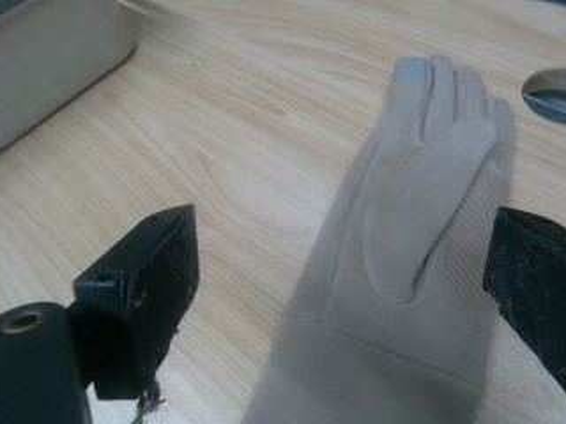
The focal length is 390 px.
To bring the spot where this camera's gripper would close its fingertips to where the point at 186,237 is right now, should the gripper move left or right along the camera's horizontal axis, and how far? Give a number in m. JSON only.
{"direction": "left", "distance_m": 0.038}

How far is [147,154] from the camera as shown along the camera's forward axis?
0.264 metres

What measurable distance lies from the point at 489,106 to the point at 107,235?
238 mm

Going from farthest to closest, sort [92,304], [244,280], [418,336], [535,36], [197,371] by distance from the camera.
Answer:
[535,36], [244,280], [197,371], [418,336], [92,304]

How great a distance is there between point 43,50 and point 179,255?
0.267 m

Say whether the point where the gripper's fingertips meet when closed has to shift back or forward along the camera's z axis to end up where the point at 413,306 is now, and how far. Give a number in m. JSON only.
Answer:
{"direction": "forward", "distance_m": 0.052}

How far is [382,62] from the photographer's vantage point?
0.267 metres

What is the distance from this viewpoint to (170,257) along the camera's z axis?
84 mm

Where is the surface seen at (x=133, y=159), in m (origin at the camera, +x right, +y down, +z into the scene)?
(-0.100, -0.035, 0.264)

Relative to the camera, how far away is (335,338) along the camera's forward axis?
164 mm

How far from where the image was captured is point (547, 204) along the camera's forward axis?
0.611 ft

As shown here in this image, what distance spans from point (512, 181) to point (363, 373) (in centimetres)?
12.8

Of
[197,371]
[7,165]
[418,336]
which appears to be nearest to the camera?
[418,336]

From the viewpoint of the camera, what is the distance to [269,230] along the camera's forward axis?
0.212 meters

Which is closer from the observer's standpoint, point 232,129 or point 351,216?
point 351,216

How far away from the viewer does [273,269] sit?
0.655ft

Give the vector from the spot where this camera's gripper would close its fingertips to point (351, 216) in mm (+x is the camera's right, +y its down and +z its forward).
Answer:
(20, -4, 85)

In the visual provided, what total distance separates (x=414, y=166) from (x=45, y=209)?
0.757 feet

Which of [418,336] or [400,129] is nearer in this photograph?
[418,336]

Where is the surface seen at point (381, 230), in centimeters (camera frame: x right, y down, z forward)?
(4.8, 0.9, 18.5)

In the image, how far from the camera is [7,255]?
0.793 ft

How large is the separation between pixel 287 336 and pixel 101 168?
178mm

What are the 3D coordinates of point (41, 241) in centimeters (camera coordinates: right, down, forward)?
(-14.7, 1.8, 24.2)

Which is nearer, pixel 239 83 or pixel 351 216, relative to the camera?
pixel 351 216

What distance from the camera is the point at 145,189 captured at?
248 millimetres

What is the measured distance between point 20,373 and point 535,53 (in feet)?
0.997

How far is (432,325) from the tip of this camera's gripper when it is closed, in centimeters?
7.8
